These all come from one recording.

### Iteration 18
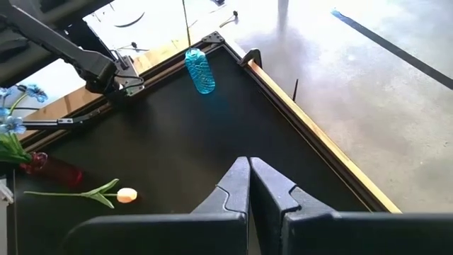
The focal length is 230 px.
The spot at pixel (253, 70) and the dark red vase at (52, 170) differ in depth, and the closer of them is the dark red vase at (52, 170).

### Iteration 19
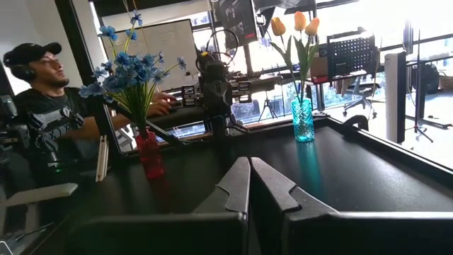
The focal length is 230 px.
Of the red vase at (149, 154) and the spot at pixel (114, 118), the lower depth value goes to the red vase at (149, 154).
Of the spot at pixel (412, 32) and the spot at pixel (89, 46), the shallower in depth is the spot at pixel (89, 46).
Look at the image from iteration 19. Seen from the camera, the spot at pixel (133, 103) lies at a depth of fifty-four centimetres.
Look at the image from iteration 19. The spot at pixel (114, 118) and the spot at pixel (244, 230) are eighty-three centimetres apart.
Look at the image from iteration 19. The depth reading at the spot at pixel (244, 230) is four centimetres.
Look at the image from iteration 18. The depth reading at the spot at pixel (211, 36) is seventy-eight centimetres.
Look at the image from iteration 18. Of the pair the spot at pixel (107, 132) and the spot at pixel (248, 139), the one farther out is the spot at pixel (107, 132).
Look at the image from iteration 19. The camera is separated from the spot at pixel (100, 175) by sixty-six centimetres.
